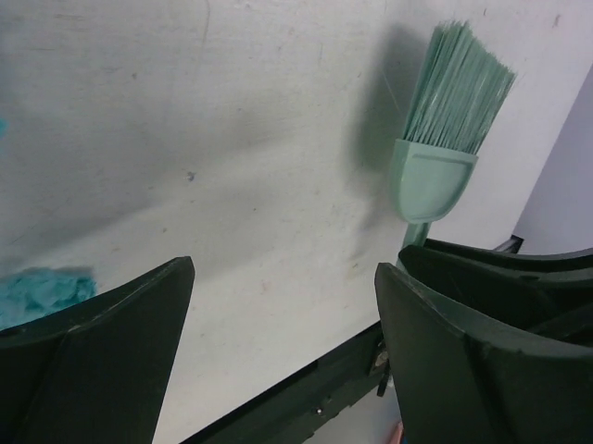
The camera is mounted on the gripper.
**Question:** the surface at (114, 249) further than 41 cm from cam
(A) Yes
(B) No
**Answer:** B

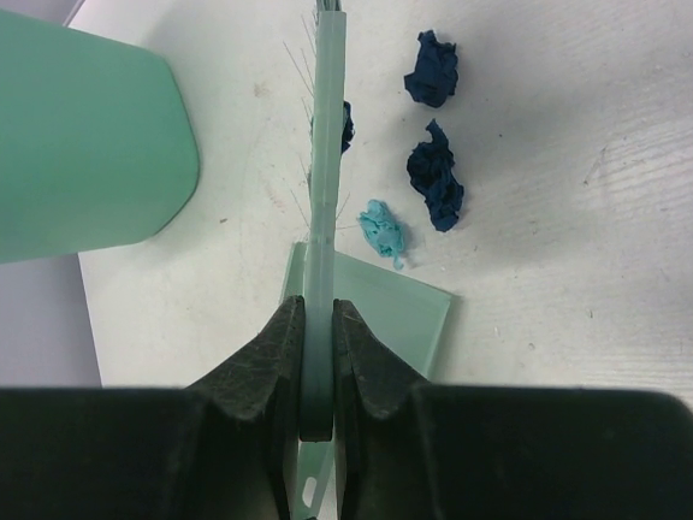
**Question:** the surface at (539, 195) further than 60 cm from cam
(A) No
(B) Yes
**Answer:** A

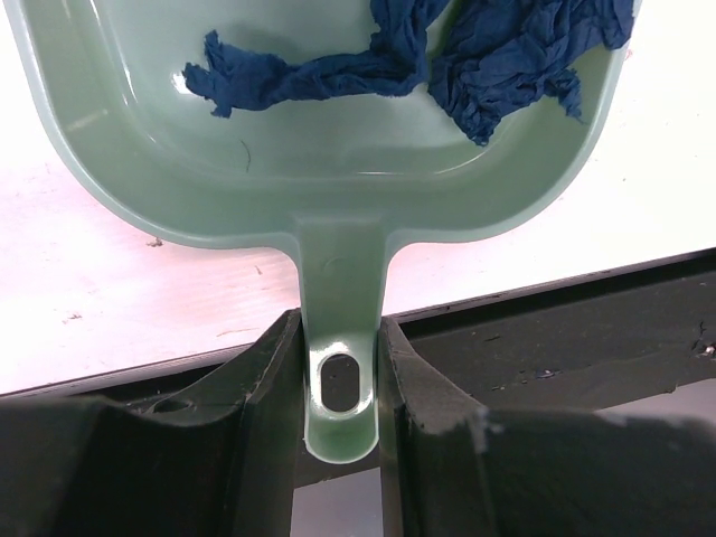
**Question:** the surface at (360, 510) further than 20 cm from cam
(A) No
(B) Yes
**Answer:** B

